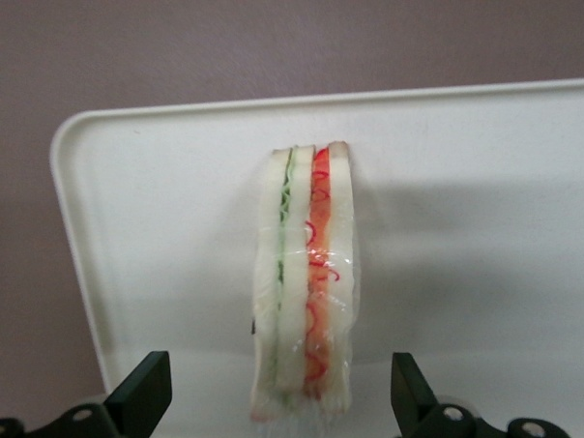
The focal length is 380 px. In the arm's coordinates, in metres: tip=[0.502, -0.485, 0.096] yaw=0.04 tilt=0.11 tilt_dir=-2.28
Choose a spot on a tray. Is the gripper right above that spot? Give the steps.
Tray: pixel (486, 186)
Where the gripper would land: (284, 357)
Gap right in the picture ≈ 0.115 m
Gap up in the picture ≈ 0.062 m
Picture right, in the arm's axes = (cos(yaw), sin(yaw)) = (cos(0.04), sin(0.04)) = (0.999, 0.040)
Picture up, in the arm's axes = (-sin(yaw), cos(yaw)) = (-0.040, 0.999)
Move = gap right × picture right + gap up × picture up = 0.115 × (0.999, 0.040) + 0.062 × (-0.040, 0.999) = (0.112, 0.067) m
Target = tip + move = (0.502, -0.485) + (0.112, 0.067) = (0.614, -0.418) m
Length of the move = √(0.112² + 0.067²) = 0.131 m
Lined up (within 0.02 m)? 0.131 ≥ 0.02, so no
